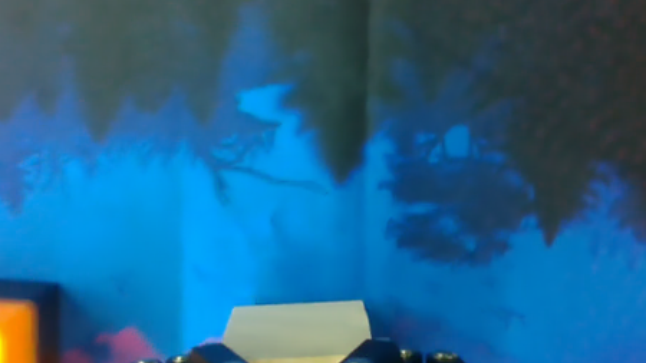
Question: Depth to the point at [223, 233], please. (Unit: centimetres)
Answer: About 29.4 centimetres.

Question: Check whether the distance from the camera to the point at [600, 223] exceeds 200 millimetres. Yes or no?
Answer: Yes.

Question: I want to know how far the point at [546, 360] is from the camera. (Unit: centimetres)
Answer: Looks like 30.9 centimetres.

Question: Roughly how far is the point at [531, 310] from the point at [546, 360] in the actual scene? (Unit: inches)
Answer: Around 1.0 inches.

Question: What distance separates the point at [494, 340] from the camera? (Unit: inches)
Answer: Around 12.1 inches.

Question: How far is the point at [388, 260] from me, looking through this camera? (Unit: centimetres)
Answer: 29.8 centimetres.

